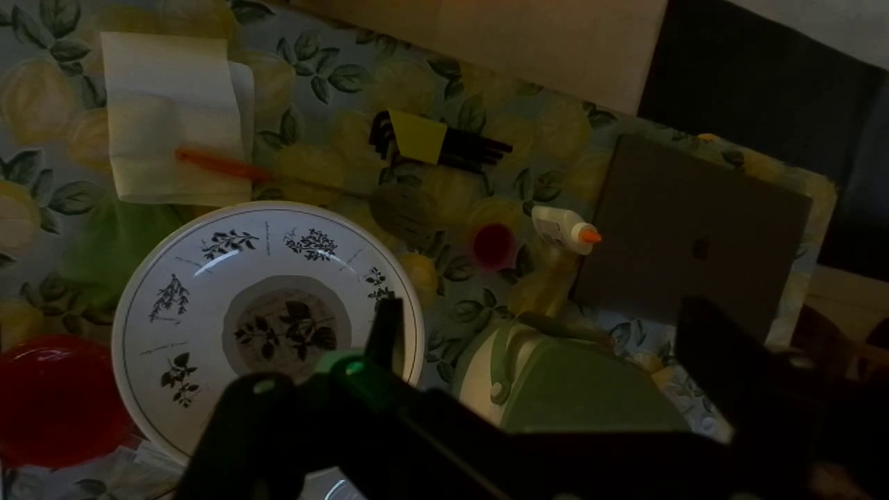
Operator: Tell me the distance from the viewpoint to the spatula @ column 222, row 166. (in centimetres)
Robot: It's about 57.8 centimetres away.
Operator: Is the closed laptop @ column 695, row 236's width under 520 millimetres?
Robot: yep
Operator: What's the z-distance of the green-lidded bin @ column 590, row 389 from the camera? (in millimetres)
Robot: 508 millimetres or so.
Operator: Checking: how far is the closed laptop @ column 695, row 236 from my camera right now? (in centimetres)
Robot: I'd say 77.4 centimetres.
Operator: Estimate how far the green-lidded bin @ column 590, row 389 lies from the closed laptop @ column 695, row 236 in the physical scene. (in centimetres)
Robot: They're about 38.9 centimetres apart.
